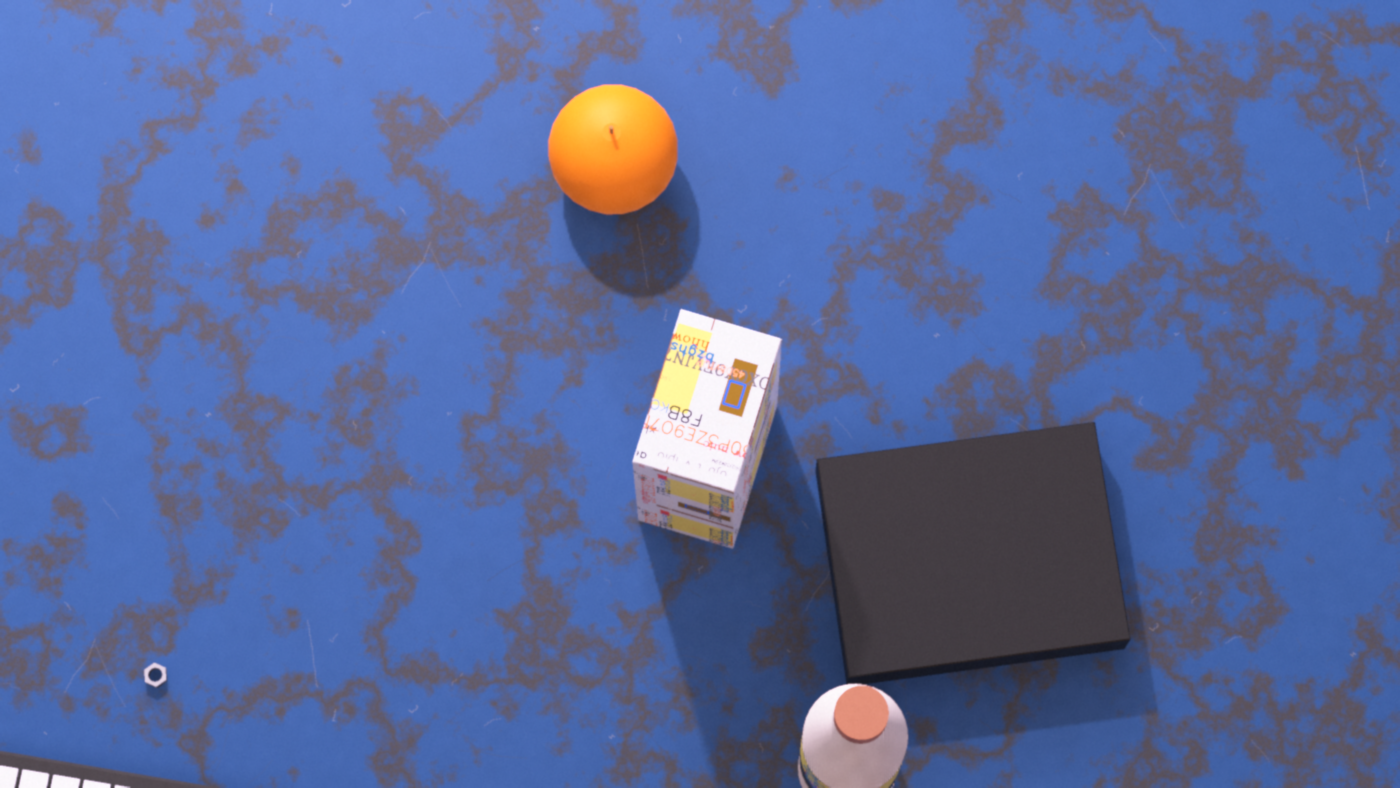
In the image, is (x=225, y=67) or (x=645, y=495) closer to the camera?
(x=645, y=495)

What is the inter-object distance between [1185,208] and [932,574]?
0.293m

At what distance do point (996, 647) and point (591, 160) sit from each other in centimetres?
38.5

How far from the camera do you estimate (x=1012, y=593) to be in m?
2.295

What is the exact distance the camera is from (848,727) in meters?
2.082

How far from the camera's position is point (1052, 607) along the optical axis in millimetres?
2293

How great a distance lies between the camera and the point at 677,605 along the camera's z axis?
7.650ft

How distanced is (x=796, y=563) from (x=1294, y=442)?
318 mm

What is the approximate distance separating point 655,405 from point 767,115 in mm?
294

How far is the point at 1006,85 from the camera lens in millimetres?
2407

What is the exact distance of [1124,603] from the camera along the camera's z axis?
2.294 metres

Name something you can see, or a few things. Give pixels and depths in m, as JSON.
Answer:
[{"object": "nut", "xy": [150, 670], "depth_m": 2.319}]

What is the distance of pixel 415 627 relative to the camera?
2329 millimetres

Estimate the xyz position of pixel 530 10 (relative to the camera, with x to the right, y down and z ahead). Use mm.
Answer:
(-108, -244, 2420)

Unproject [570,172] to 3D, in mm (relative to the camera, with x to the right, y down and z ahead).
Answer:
(-80, -136, 2333)

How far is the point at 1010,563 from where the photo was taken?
2299 mm
